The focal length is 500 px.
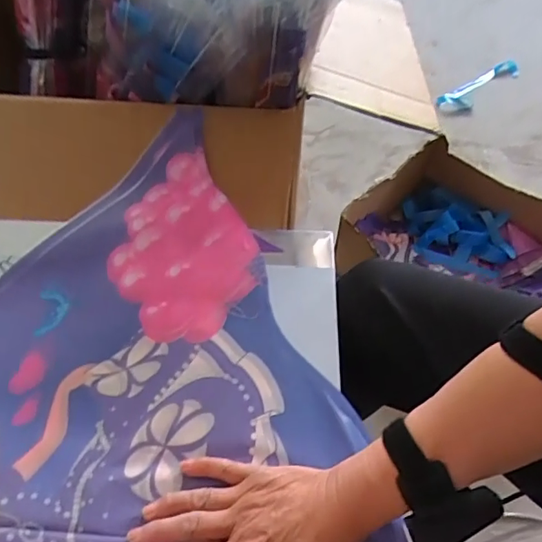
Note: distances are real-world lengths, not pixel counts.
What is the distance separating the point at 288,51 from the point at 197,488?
437 millimetres

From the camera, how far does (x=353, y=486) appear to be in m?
0.369

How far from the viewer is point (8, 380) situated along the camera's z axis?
0.462 metres

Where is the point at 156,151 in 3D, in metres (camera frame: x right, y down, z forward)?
(-0.138, -0.143, 0.600)

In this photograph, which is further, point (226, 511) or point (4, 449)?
point (4, 449)

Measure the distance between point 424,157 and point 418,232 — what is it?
0.162m

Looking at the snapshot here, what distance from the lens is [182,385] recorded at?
1.530 feet

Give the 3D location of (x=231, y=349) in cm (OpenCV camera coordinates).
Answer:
(-3.8, 7.6, 48.7)

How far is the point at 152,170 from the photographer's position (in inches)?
23.46

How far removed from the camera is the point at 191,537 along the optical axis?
379mm

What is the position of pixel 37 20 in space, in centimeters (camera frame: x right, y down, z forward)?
(-40.5, -43.5, 86.6)

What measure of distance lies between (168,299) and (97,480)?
180mm

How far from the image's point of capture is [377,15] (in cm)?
85.2

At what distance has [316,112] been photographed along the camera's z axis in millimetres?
1312

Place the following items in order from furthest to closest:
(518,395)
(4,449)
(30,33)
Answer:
1. (30,33)
2. (4,449)
3. (518,395)

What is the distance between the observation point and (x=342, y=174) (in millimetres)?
1270

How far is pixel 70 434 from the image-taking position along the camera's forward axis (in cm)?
43.7

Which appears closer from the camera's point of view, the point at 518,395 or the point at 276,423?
the point at 518,395

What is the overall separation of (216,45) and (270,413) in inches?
15.16

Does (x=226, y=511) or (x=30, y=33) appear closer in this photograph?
(x=226, y=511)

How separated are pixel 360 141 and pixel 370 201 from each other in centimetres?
35.1

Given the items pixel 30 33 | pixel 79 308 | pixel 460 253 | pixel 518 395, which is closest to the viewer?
pixel 518 395

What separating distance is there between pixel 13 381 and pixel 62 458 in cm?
9.1
